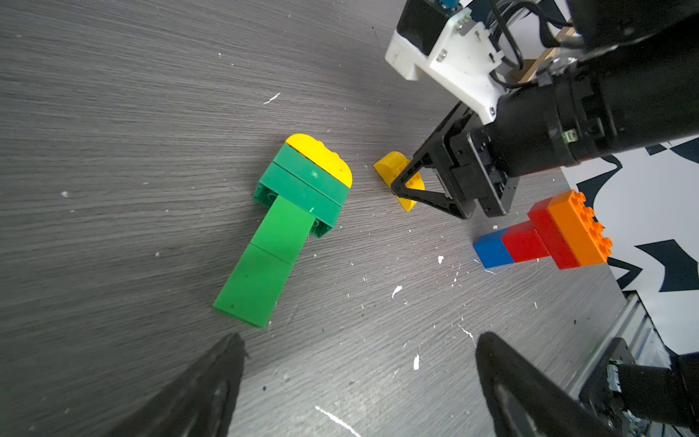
What depth would a depth sensor at the camera report for the lego near (522, 241)? Answer: 27.0 cm
Is the lego near (522, 241)'s width under 1 cm? Return a boolean. Answer: False
Let me know the depth of the orange brick. Answer: 22.7 cm
How far would I have to move to get from the lego near (522, 241) to the orange brick near (591, 248) in a straight line? Answer: 5.5 cm
